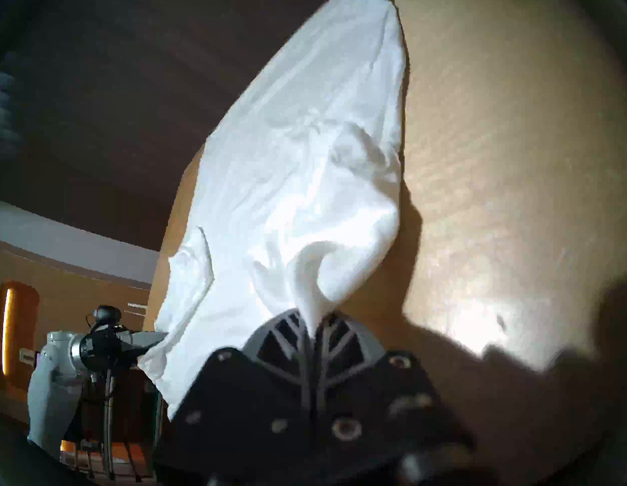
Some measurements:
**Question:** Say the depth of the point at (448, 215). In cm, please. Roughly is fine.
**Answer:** About 12cm.

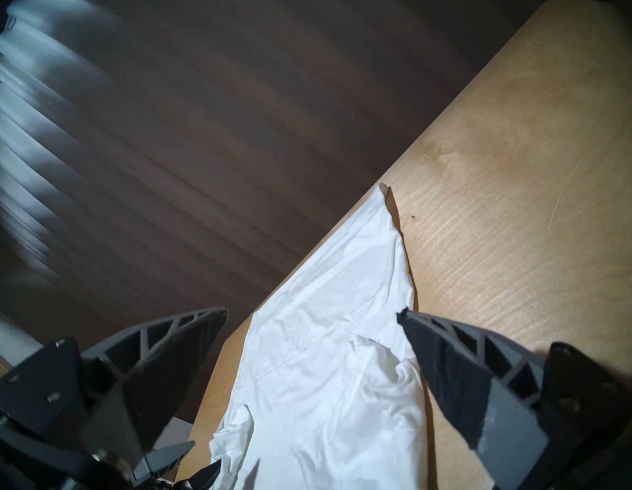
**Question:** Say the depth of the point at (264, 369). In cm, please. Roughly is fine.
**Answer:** About 47cm.

